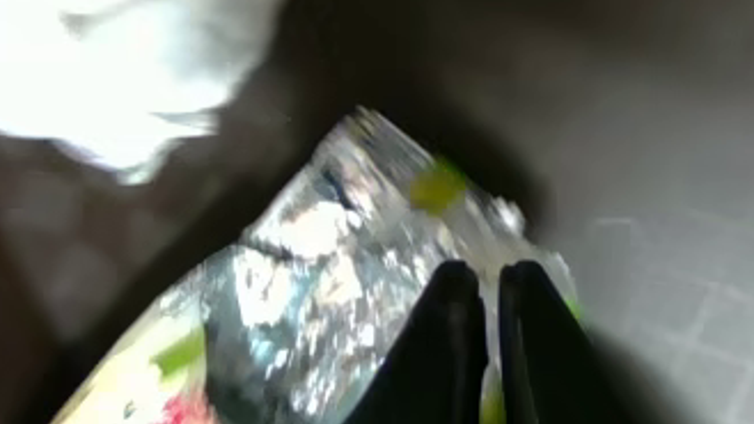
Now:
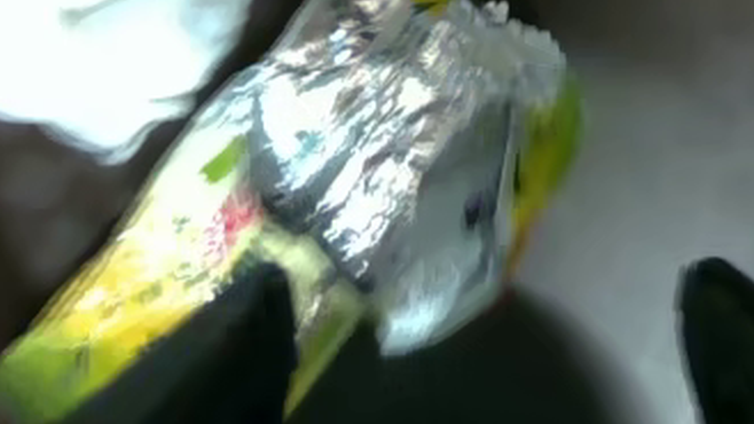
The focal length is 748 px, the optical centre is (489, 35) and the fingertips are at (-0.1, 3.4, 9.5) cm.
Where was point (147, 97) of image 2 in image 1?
[164, 113]
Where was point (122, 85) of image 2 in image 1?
[135, 100]
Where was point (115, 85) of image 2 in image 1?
[127, 99]
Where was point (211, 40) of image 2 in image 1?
[236, 51]
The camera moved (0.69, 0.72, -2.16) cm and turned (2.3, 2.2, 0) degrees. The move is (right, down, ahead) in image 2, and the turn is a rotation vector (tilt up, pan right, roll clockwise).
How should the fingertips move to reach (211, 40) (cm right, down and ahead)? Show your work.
In image 1: (236, 51)
Lens distortion: small
With the camera's turn undone = (236, 51) rotated by (-2.3, -2.2, 0) degrees = (203, 82)
Disparity in y = 82 - 40 = 42 px
Pixels from centre = 82 - 35 = 47 px
Depth = (focal length × move down - pixels from centre × move ahead) / disparity = (748 × 0.72 - 47 × (-2.16)) / 42 = (538.56 - (-101.52)) / 42 = 640.08 / 42 = 15.2 cm
Right of the camera = (x - centre x) × depth / focal length = (211 - 489) × 15.2 / 748 = -5.6 cm
Down from the camera = (y - centre y) × depth / focal length = (40 - 35) × 15.2 / 748 = 0.1 cm
From the fingertips = (right, down, depth) - fingertips = (-5.6, 0.1, 15.2) - (-0.1, 3.4, 9.5) = (-5.5, -3.3, 5.7) cm
Between the fingers? no
